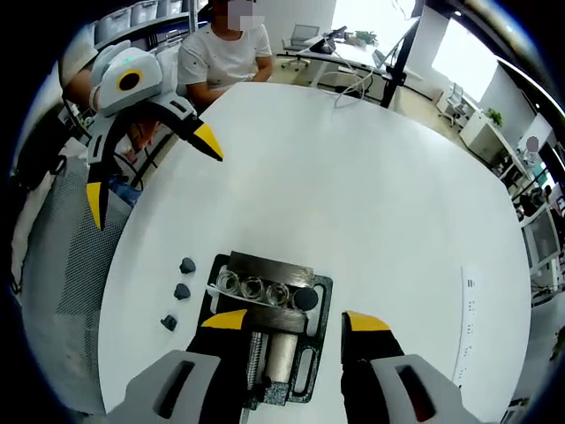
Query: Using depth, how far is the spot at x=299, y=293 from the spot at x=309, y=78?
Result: Approximately 339.4 centimeters.
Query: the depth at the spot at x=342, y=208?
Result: 25.4 centimeters or so.
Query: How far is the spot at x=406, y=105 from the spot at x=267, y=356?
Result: It comes to 400.8 centimeters.
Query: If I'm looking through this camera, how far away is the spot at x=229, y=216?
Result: Depth: 23.5 centimeters.
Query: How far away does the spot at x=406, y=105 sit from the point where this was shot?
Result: Estimated at 250.2 centimeters.
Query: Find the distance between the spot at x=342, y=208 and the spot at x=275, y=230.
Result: 9.8 centimeters
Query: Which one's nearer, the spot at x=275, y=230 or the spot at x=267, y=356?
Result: The spot at x=267, y=356 is nearer the lens.
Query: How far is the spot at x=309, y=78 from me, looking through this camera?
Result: Around 242.1 centimeters.
